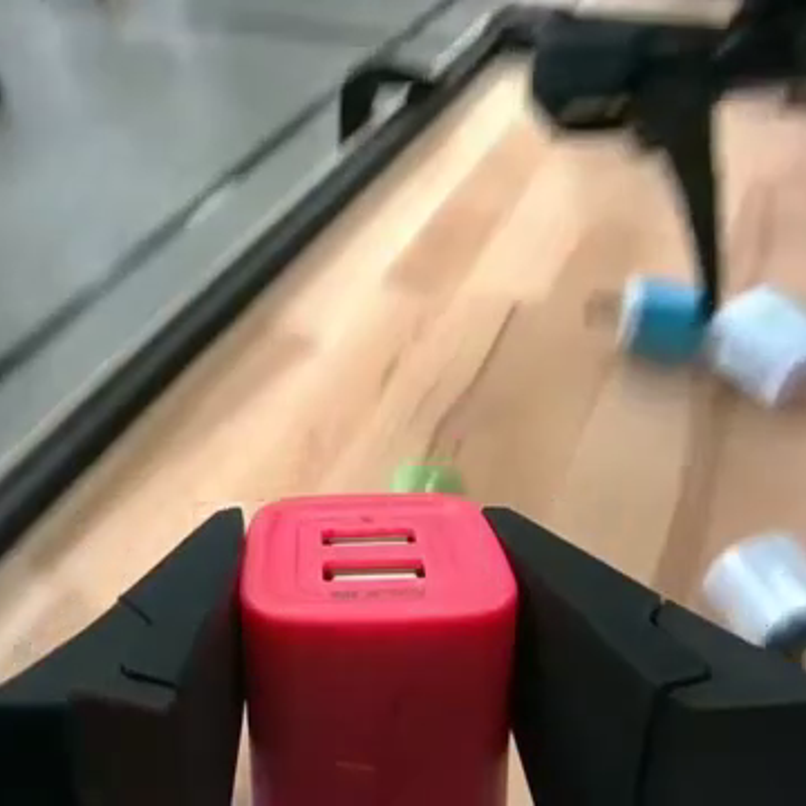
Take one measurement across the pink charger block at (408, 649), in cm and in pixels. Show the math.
Actual span ≈ 2.9 cm
Edge pixels: (245, 649), (513, 649)
Apparent span = 513 − 245 = 268 px
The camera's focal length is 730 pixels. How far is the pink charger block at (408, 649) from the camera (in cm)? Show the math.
Distance = focal length × actual span ÷ apparent span = 730 × 2.9 ÷ 268 = 7.9 cm
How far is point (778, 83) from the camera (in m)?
0.239
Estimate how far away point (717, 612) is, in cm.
25.3
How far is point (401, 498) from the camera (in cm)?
9.5
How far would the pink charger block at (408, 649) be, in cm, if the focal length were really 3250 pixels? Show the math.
Distance = focal length × actual span ÷ apparent span = 3250 × 2.9 ÷ 268 = 35.2 cm
